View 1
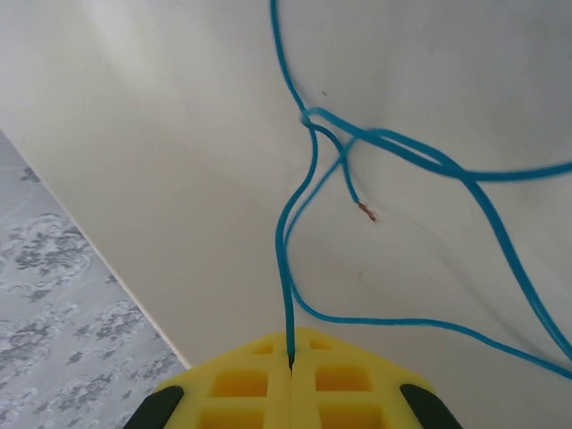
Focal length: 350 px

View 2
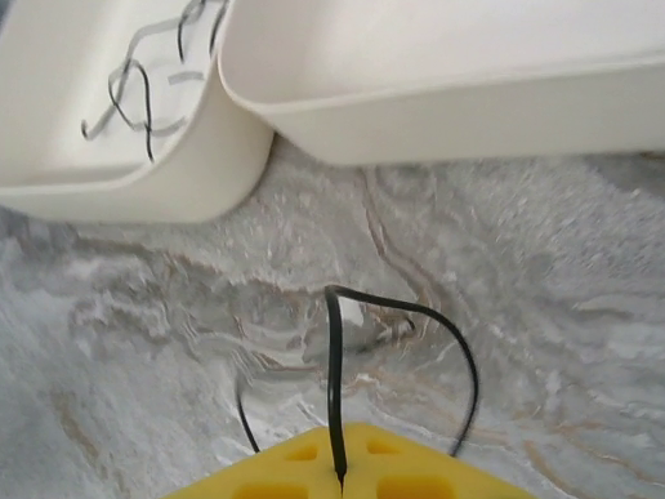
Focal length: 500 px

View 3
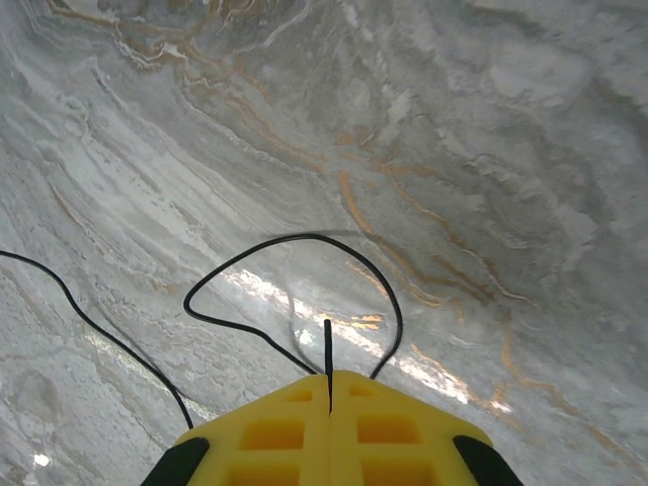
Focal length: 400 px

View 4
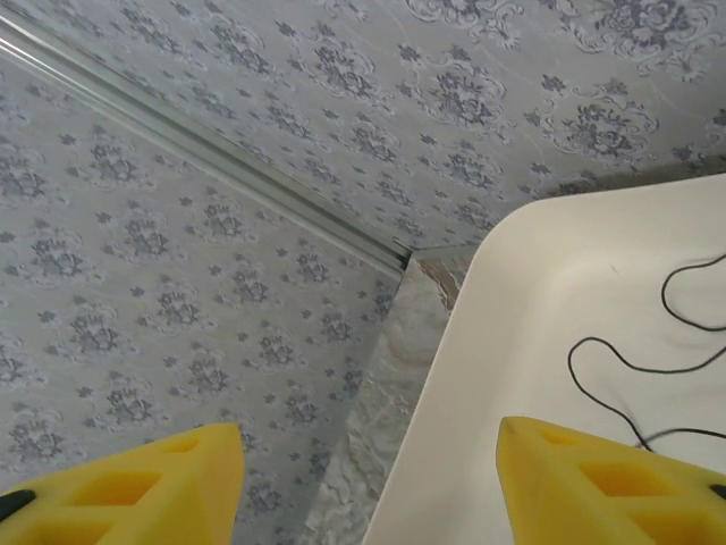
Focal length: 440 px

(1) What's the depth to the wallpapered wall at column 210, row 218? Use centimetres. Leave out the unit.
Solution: 52.7
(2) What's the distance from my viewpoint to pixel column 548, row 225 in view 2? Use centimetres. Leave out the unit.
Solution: 22.9
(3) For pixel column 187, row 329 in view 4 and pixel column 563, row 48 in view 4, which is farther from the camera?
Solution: pixel column 187, row 329 in view 4
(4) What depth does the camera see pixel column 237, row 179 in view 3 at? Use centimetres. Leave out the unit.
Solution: 14.2
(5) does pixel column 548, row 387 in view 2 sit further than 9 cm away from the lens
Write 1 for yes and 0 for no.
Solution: 1
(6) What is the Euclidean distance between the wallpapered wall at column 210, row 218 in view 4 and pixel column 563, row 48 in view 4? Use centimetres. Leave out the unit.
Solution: 41.9
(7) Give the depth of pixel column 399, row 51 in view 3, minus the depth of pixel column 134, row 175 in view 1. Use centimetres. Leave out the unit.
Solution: -5.1
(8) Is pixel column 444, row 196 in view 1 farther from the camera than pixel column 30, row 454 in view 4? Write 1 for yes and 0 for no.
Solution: 0
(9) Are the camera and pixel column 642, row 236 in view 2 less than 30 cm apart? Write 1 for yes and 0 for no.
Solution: 1
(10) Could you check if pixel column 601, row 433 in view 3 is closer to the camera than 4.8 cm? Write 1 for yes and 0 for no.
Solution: 0
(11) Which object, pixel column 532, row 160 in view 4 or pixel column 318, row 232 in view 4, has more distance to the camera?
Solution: pixel column 318, row 232 in view 4
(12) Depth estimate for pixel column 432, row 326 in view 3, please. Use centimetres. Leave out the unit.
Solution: 12.8
